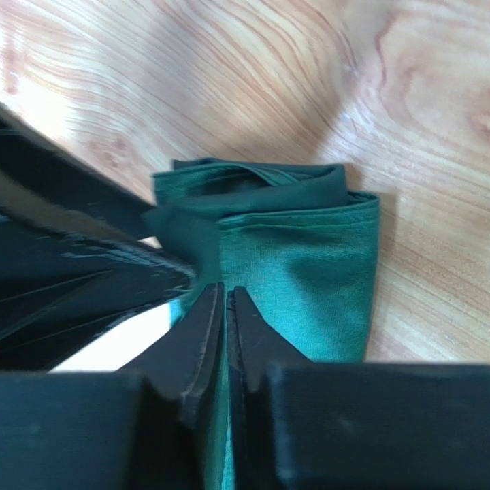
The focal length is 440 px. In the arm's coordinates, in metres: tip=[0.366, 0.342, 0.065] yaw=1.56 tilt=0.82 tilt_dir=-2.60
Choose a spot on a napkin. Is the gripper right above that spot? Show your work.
Napkin: at (307, 255)
Where the gripper would land: (257, 275)
Gap right in the image ≈ 0.018 m
Gap up in the image ≈ 0.009 m
Image right, in the arm's axes = (cos(yaw), sin(yaw)) = (cos(1.56), sin(1.56)) = (0.011, 1.000)
Image up, in the arm's axes = (-sin(yaw), cos(yaw)) = (-1.000, 0.011)
Move = gap right · image right + gap up · image up = 0.018 · (0.011, 1.000) + 0.009 · (-1.000, 0.011) = (-0.009, 0.018) m
Target = tip + move = (0.366, 0.342) + (-0.009, 0.018) = (0.357, 0.360) m
Length of the move = √((-0.009)² + 0.018²) = 0.02012 m
Lined up (within 0.02 m)? 0.02012 ≥ 0.02, so no
